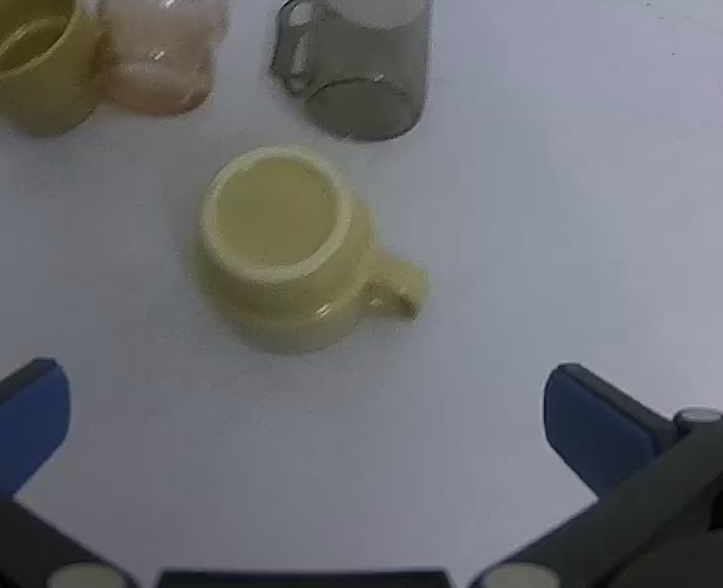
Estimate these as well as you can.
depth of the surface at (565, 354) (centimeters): 35.9
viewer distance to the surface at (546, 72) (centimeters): 41.9
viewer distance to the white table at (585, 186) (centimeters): 39.2
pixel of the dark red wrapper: Not in frame.
